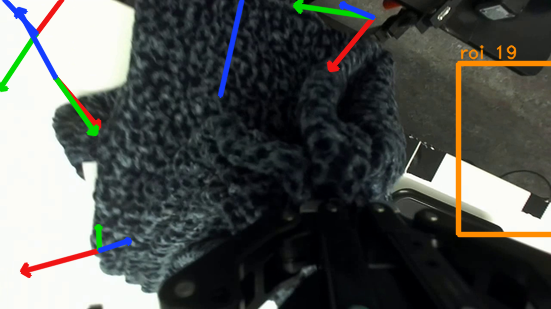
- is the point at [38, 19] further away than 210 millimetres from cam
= yes
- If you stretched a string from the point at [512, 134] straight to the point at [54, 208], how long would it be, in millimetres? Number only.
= 1747
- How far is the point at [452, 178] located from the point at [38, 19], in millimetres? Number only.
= 580
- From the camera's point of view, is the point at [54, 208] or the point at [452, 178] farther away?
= point at [452, 178]
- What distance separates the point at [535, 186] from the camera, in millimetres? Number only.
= 1580
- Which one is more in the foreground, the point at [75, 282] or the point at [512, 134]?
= point at [75, 282]
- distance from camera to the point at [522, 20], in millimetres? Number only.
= 456
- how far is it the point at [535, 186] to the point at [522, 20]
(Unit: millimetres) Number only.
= 1504
